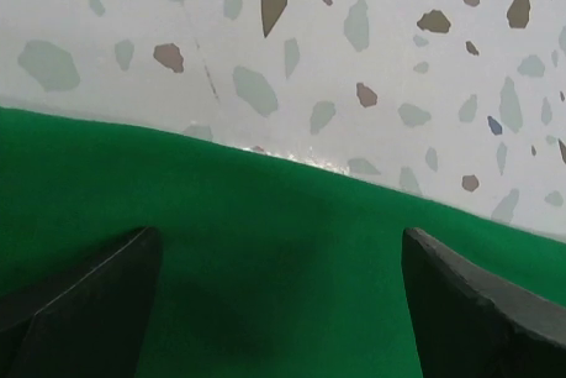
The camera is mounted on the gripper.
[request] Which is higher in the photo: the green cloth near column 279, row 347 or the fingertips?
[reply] The fingertips.
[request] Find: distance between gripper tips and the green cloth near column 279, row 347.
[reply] 0.047 m.
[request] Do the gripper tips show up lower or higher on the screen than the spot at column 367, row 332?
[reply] Higher.
